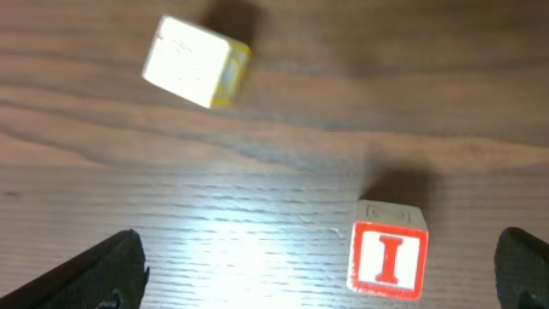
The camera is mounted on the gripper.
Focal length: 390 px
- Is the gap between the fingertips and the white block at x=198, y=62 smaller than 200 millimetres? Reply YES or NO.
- YES
